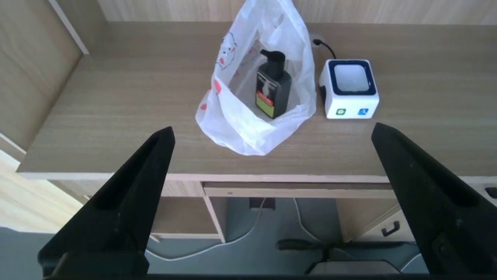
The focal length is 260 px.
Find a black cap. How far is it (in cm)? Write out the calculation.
Position in the image: (275, 67)
Edges: (270, 77), (273, 52)
Span in pixels = √((273 − 270)² + (77 − 52)²) = 25 px
Physical span ≈ 4.0 cm
Depth = focal length × physical span ÷ span in pixels = 260 × 4.0 ÷ 25 = 41.6 cm
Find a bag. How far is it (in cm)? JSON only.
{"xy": [268, 28], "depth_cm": 56.9}
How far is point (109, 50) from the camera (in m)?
0.632
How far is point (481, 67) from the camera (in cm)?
59.9
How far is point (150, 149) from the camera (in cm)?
10.7
